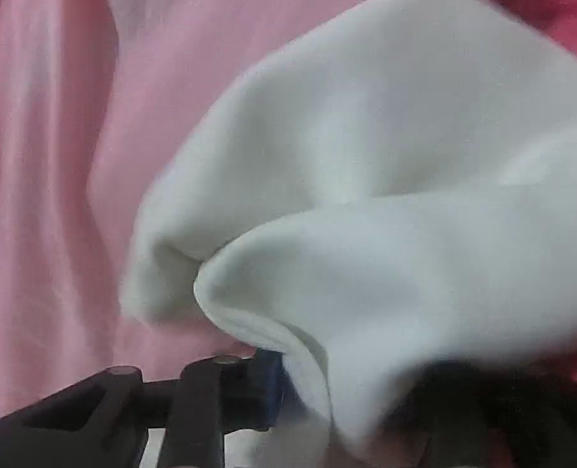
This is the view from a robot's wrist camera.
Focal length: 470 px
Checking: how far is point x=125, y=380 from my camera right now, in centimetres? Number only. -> 8.7
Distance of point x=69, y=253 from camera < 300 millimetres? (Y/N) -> Y
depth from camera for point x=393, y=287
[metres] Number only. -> 0.092
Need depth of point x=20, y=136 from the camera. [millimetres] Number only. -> 166
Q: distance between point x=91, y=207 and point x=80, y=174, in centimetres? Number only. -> 1.5
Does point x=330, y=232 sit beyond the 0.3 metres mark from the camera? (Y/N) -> N
